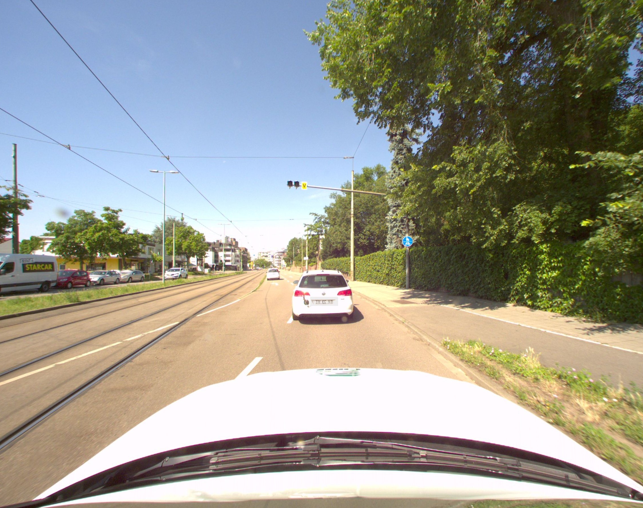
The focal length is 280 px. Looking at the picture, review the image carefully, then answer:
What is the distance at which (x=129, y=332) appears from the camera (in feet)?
22.1

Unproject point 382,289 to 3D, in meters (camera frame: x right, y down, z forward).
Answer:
(3.43, 1.94, 14.94)

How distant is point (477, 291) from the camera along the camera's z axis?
35.1 feet

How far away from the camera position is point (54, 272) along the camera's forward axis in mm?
21313

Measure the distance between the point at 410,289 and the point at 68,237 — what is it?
44.0 m

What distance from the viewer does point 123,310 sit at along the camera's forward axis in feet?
34.1

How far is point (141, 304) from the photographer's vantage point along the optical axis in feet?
39.1

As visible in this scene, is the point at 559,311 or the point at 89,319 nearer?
the point at 559,311

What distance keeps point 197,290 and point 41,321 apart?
11.3 metres

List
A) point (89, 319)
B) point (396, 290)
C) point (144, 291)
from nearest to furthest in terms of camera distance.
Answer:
1. point (89, 319)
2. point (396, 290)
3. point (144, 291)

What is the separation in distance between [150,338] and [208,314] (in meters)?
3.08

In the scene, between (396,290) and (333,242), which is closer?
(396,290)

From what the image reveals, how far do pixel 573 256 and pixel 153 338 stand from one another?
1007cm

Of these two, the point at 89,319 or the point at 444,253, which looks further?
the point at 444,253

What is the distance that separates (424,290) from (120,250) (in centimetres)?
3662

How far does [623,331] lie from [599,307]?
1995 millimetres

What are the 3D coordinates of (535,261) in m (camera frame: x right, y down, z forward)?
(6.56, 0.22, 8.10)

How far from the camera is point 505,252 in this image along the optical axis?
30.6ft

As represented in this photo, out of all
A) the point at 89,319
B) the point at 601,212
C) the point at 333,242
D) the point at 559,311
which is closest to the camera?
the point at 601,212

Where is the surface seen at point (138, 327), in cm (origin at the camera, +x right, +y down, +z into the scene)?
(-462, 186, 715)

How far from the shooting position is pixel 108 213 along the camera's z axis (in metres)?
36.4

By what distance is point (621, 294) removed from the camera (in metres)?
6.25

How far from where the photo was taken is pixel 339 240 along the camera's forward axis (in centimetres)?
3700
